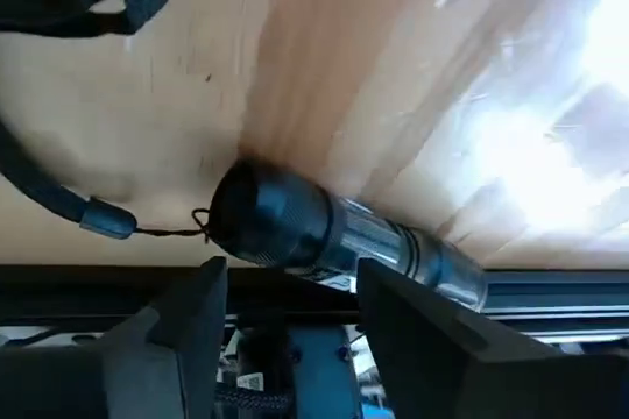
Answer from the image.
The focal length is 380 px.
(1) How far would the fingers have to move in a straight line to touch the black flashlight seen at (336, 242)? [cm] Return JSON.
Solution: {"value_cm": 1.4}
